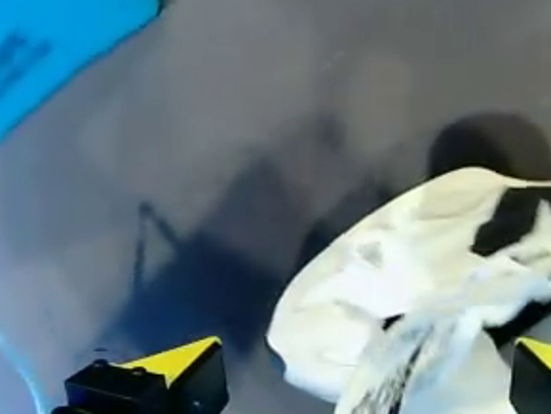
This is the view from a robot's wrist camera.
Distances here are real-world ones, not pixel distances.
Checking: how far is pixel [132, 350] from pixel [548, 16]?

Around 38.7cm.

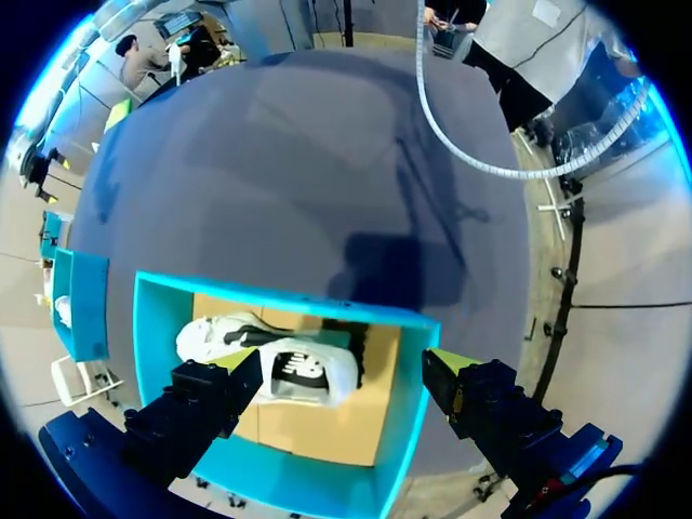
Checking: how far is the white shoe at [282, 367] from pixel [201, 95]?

Around 72.8cm.

